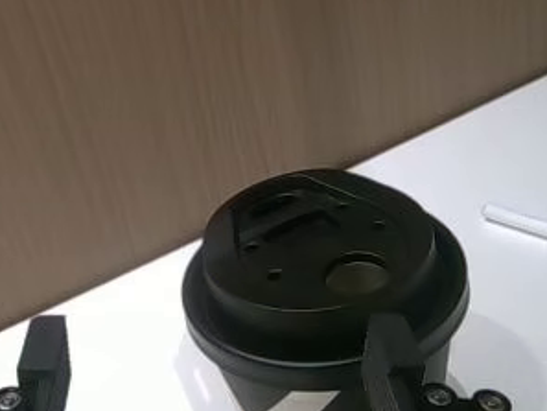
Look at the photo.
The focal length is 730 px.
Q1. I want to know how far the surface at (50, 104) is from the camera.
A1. 358 mm

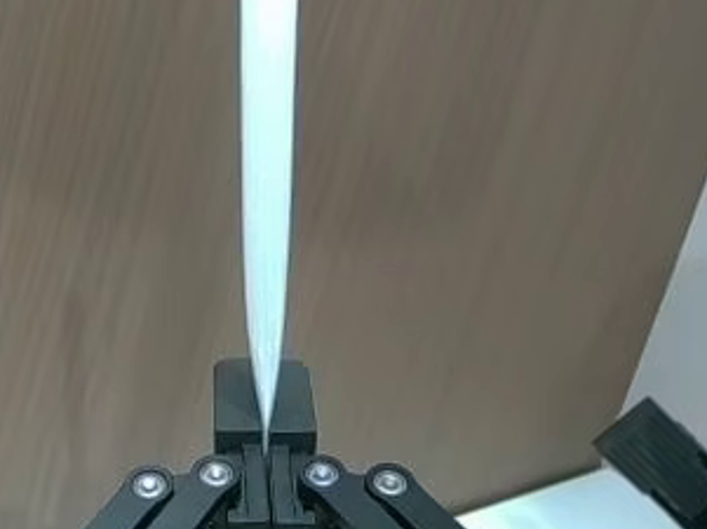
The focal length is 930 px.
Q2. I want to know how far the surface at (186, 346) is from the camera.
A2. 418 mm

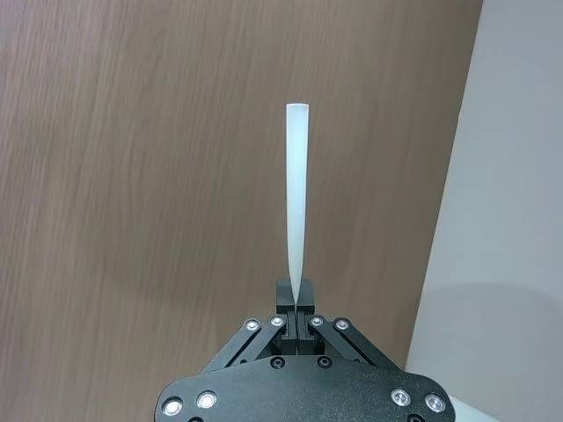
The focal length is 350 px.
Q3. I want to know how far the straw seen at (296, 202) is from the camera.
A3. 161 mm

